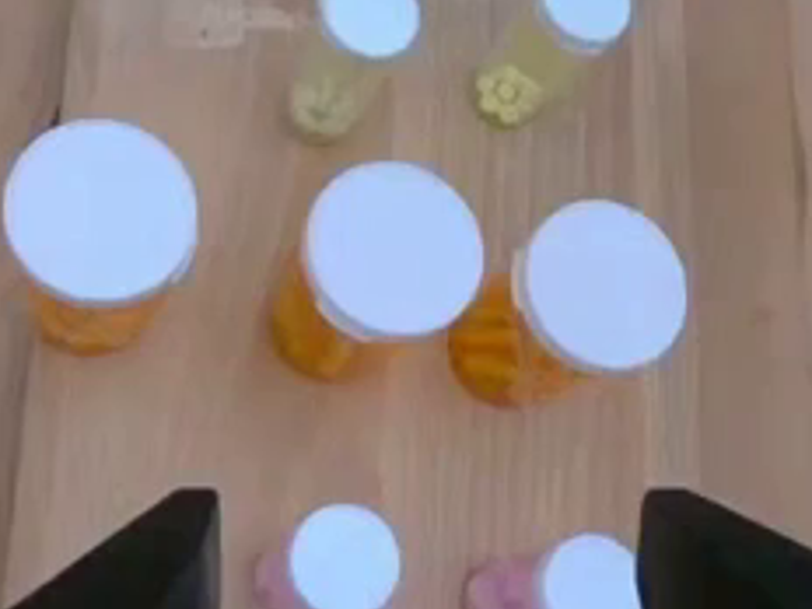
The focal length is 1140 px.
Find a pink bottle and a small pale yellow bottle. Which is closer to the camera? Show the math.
Pink bottle: pixel (554, 596), depth ≈ 27.1 cm
Small pale yellow bottle: pixel (575, 19), depth ≈ 31.6 cm
Compare the depths: 27.1 < 31.6
Closer to the camera: pink bottle
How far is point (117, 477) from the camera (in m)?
0.317
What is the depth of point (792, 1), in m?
0.472
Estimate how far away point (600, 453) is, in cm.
35.3
